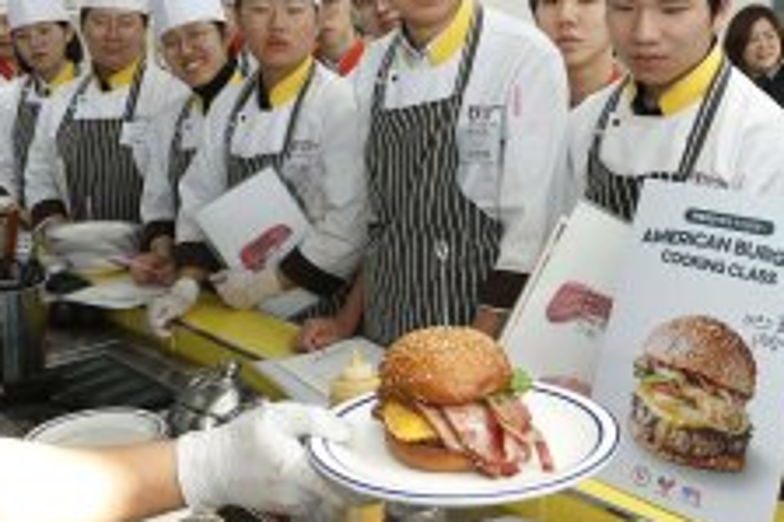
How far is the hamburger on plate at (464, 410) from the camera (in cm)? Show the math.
Opposite edges: (375, 413), (531, 413)
Physical size ≈ 21.7 cm
Size in the image = 531 - 375 = 156 px
Focal length ≈ 990 px
Depth = focal length * physical size / size in the image = 990 * 21.7 / 156 = 137.7 cm
